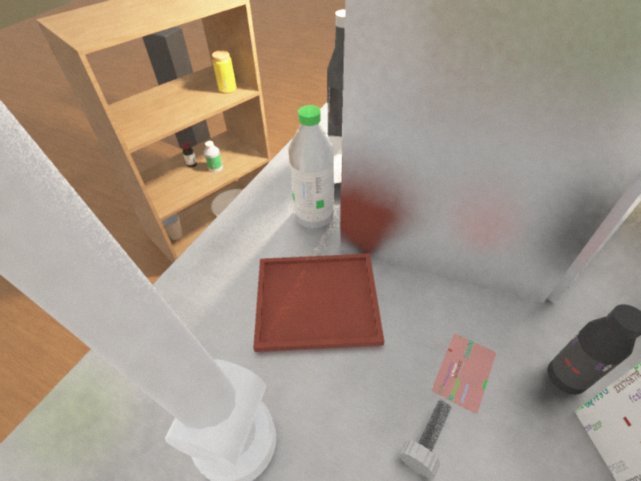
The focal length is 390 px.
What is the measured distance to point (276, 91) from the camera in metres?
2.756

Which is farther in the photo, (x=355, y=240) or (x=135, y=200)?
(x=135, y=200)

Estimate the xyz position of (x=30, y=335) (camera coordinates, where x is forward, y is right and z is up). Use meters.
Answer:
(1.522, -1.123, -0.367)

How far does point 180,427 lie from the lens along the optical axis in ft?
1.062

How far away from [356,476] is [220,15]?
1.489m

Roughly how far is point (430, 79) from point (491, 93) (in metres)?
0.057

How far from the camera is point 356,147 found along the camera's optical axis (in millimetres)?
462

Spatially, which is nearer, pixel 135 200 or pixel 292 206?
pixel 292 206

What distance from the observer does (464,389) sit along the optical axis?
462mm

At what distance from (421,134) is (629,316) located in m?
0.265

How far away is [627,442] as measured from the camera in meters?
0.376

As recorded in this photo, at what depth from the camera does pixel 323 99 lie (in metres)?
2.677

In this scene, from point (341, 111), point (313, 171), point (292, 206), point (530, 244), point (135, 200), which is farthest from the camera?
point (135, 200)

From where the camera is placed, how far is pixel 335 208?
67.0 cm

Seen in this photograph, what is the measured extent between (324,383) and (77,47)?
1077mm

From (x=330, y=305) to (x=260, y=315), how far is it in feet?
0.315

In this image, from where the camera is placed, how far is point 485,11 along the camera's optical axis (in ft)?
1.056

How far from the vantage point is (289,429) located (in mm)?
437

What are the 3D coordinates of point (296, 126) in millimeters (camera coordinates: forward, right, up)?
(2460, -153, 714)

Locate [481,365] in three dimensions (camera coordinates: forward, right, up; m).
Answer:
(0.481, 0.197, -0.152)

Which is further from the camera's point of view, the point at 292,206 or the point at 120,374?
the point at 292,206

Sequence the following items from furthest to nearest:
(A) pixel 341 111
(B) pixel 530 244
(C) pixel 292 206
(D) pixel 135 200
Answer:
(D) pixel 135 200, (A) pixel 341 111, (C) pixel 292 206, (B) pixel 530 244

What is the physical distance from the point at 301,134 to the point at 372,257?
8.23 inches
